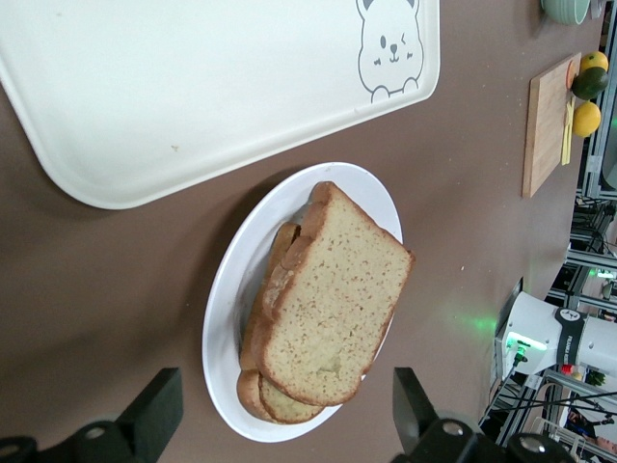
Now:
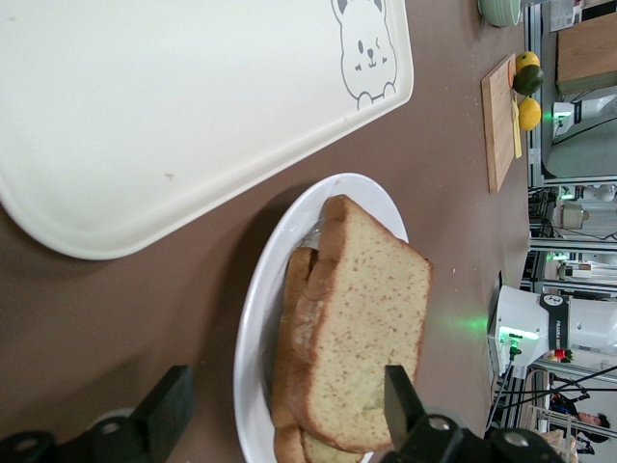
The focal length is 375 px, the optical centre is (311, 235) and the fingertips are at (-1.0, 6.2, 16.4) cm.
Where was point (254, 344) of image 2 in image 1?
[229, 297]
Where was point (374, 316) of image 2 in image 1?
[342, 293]
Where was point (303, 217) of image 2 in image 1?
[290, 197]
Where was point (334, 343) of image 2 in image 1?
[297, 308]
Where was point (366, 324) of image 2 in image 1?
[333, 298]
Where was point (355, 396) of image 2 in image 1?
[312, 357]
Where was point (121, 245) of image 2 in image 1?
[125, 199]
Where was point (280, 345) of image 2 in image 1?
[256, 303]
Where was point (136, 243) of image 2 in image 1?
[137, 199]
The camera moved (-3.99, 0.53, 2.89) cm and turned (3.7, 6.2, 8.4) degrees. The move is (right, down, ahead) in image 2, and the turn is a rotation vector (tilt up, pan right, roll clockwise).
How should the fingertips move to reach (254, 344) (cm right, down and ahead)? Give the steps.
Same point in image 1: (229, 297)
Lens distortion: small
Without the rotation = (229, 297) rotated by (-3.7, -6.2, -8.4) degrees = (196, 339)
Parallax in x = 196 - 254 = -58 px
Pixels from centre = 196 - 311 = -115 px
Depth = (focal length * move right - pixels from centre * move ahead) / parallax = (375 * (-3.99) - (-115) * 2.89) / (-58) = (-1496.25 - (-332.35)) / (-58) = -1163.9 / (-58) = 20.1 cm
Right of the camera = (x - centre x) * depth / focal length = (254 - 311) * 20.1 / 375 = -3.1 cm
Down from the camera = (y - centre y) * depth / focal length = (344 - 235) * 20.1 / 375 = 5.8 cm
Offset = (right, down, depth) - fingertips = (-3.1, 5.8, 20.1) - (-1.0, 6.2, 16.4) = (-2.1, -0.4, 3.7) cm
Would closing now pinch that exact spot? no
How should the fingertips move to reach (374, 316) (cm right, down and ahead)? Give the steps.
Same point in image 1: (342, 293)
Lens distortion: small
Without the rotation = (342, 293) rotated by (-3.7, -6.2, -8.4) degrees = (312, 315)
Parallax in x = 312 - 374 = -62 px
Pixels from centre = 312 - 311 = 1 px
Depth = (focal length * move right - pixels from centre * move ahead) / parallax = (375 * (-3.99) - 1 * 2.89) / (-62) = (-1496.25 - 2.89) / (-62) = -1499.14 / (-62) = 24.2 cm
Right of the camera = (x - centre x) * depth / focal length = (374 - 311) * 24.2 / 375 = 4.1 cm
Down from the camera = (y - centre y) * depth / focal length = (316 - 235) * 24.2 / 375 = 5.2 cm
Offset = (right, down, depth) - fingertips = (4.1, 5.2, 24.2) - (-1.0, 6.2, 16.4) = (5.1, -1.0, 7.8) cm
Would closing now pinch that exact spot? no
